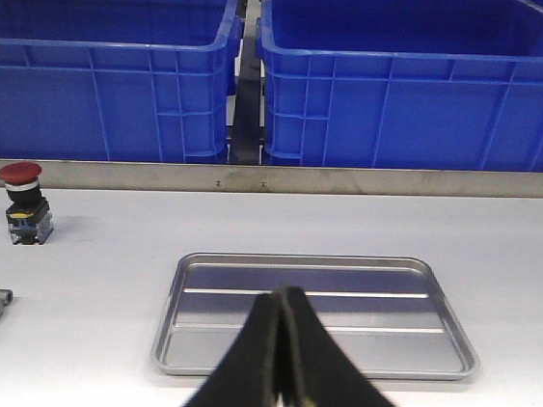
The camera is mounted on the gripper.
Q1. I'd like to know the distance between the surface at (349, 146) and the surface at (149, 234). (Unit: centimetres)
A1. Straight-line distance, the surface at (349, 146) to the surface at (149, 234): 24.7 centimeters.

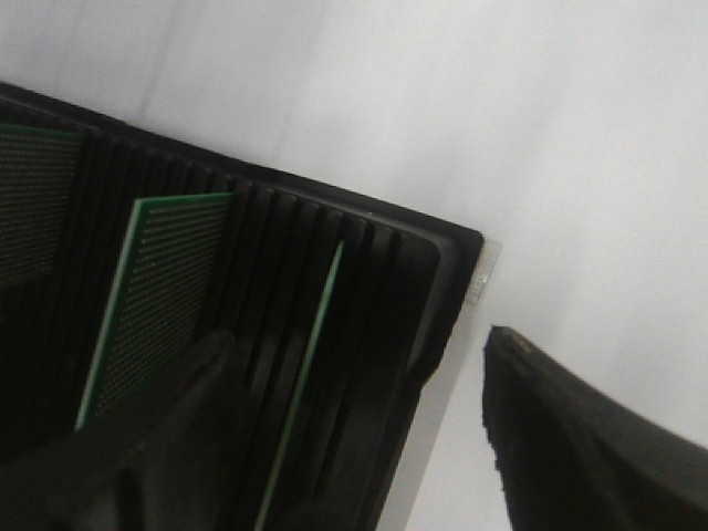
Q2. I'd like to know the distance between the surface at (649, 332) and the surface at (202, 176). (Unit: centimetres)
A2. Straight-line distance, the surface at (649, 332) to the surface at (202, 176): 16.9 centimeters.

